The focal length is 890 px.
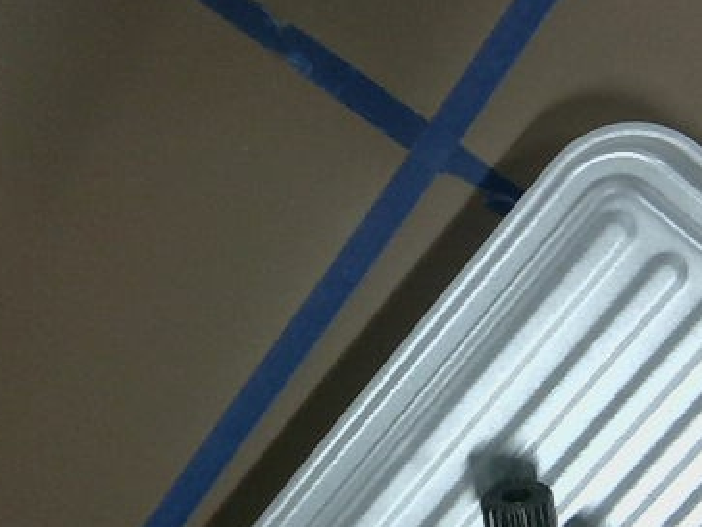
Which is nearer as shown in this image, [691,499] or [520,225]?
[520,225]

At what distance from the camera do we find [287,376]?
0.269 m

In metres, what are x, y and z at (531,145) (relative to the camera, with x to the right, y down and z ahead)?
(0.051, -0.034, 0.251)

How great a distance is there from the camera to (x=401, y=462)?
0.271 m

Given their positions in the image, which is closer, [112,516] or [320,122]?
[320,122]

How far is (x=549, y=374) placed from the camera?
10.35 inches

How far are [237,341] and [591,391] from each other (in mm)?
107

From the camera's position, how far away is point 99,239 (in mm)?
265

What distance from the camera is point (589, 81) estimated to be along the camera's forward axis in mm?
246

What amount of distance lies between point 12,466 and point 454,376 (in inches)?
5.40

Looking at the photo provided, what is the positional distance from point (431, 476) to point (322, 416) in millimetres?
38

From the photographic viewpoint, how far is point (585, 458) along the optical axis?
0.268 metres

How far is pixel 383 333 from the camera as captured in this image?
265 mm

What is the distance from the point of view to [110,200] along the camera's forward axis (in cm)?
26.2

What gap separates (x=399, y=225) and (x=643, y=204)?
2.77 inches

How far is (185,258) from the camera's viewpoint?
0.264 m

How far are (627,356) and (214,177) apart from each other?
13.1 cm

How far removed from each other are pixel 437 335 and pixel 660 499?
0.088 meters

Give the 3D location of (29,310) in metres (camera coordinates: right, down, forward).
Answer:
(-0.093, 0.014, 0.270)

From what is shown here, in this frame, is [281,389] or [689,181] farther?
[281,389]

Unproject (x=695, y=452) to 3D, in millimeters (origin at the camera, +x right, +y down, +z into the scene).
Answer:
(105, 58, 265)
